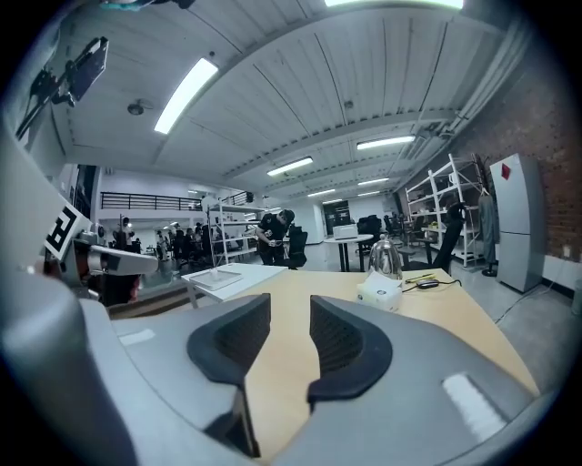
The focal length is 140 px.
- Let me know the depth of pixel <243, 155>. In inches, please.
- roughly 111.4 inches
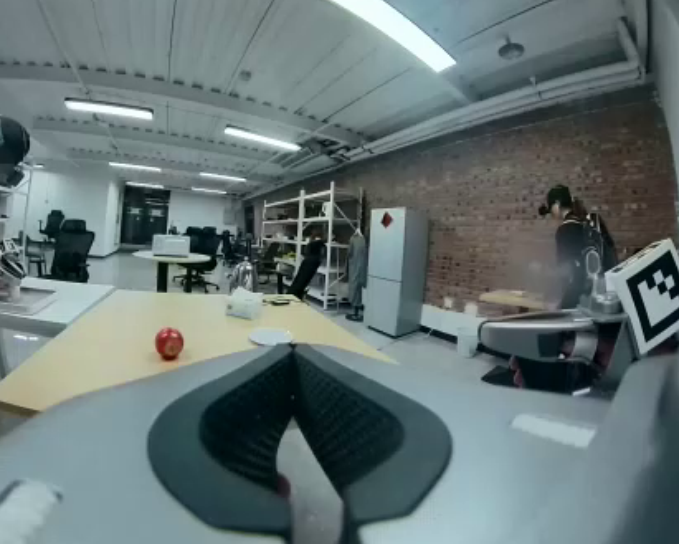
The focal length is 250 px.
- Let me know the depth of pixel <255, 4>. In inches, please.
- roughly 45.2 inches
